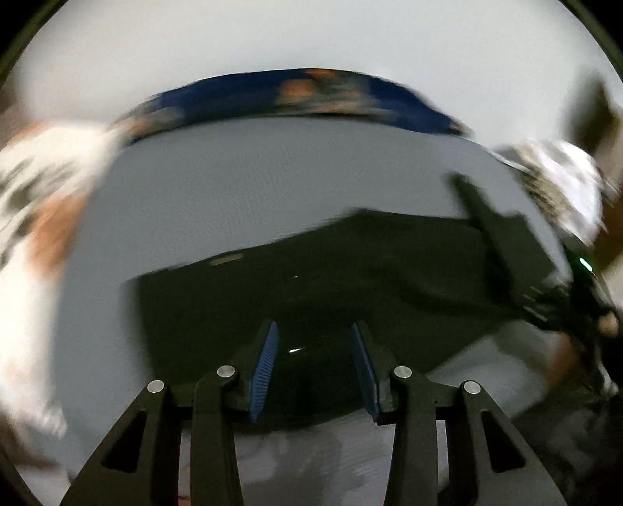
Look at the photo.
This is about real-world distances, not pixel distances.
How far from point <473, 131> is point <158, 259>?
Answer: Close to 109.2 cm.
How far from point <359, 254> is point <494, 229>?
Answer: Close to 30.0 cm.
How far from point <337, 422> is point <240, 225>?
Answer: Close to 26.4 cm.
Work out whether point <359, 254> or point <473, 131> is the more distant one.
Answer: Point <473, 131> is the farther one.
Ranking point <240, 225> and point <494, 229> by distance from the camera, which comes out farther?
Answer: That's point <494, 229>.
